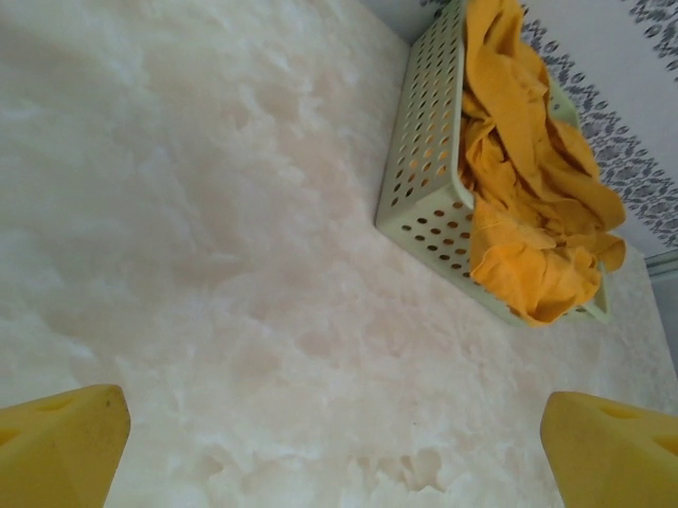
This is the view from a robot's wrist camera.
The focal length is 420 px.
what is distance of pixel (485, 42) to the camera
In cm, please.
36.2 cm

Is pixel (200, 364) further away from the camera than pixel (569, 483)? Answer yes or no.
yes

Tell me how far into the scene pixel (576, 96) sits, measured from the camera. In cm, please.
51.1 cm

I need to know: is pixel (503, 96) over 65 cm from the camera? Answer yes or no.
no

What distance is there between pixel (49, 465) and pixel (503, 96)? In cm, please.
37.6 cm

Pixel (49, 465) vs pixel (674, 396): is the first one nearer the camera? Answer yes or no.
yes

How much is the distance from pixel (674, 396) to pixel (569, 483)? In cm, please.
72.1 cm

